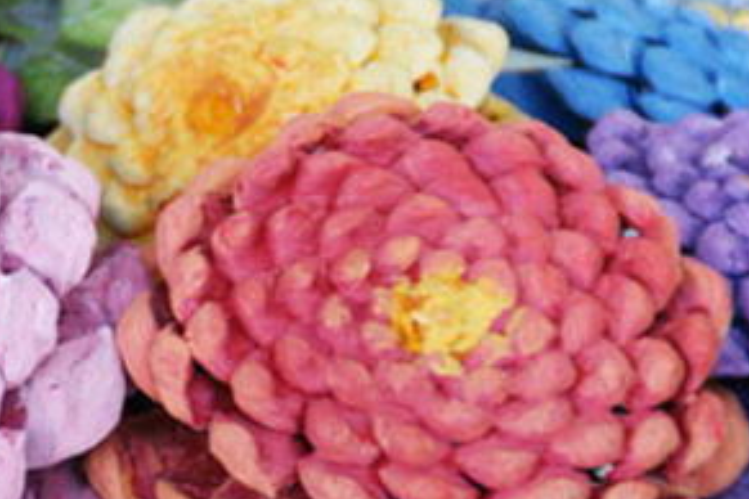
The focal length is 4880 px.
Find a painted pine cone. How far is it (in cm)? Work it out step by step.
Pixel: (420, 358)
Edges: (127, 358), (714, 363)
Span in pixels = sqrt((714 - 127)^2 + (363 - 358)^2) = 587 px
Real span: about 6.6 cm
Distance from the camera = focal length * real span / span in pixels = 4880 * 6.6 / 587 = 54.9 cm
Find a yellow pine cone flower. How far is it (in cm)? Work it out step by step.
Pixel: (261, 73)
Edges: (55, 140), (498, 27)
Span in pixels = sqrt((498 - 55)^2 + (140 - 27)^2) = 457 px
Real span: about 5.6 cm
Distance from the camera = focal length * real span / span in pixels = 4880 * 5.6 / 457 = 59.8 cm
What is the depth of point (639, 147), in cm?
59.2
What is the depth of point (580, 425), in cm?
54.5
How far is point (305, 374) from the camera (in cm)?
54.7
